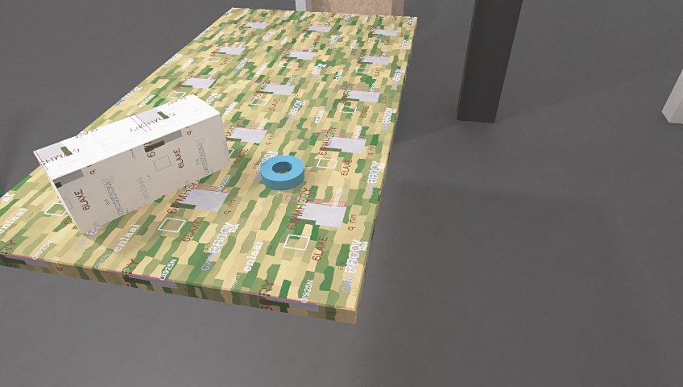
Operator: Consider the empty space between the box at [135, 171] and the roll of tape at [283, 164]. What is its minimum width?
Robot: ~6.2cm
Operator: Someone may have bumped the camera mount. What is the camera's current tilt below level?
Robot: ~40 deg
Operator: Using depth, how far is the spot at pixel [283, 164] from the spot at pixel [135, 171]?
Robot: ~21.5cm
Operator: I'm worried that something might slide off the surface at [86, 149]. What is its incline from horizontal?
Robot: ~0 deg
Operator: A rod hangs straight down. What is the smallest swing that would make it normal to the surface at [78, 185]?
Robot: ~90 deg
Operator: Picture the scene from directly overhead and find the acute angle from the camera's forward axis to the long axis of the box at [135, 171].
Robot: ~48 deg
